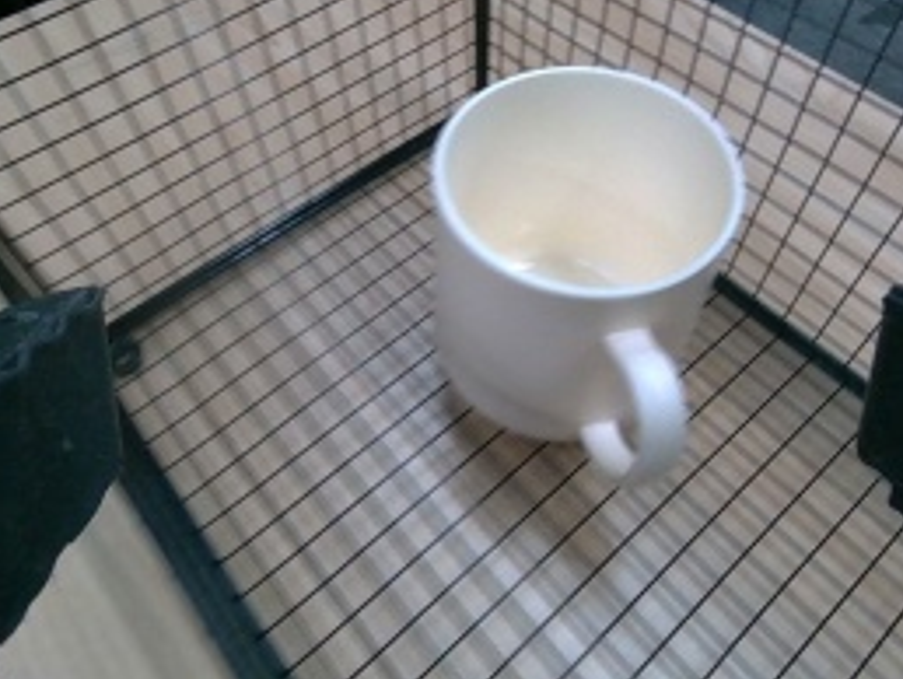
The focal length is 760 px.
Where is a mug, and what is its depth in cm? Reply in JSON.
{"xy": [586, 169], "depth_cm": 24.9}
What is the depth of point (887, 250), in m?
0.294
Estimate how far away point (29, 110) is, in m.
0.381
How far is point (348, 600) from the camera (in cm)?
23.0
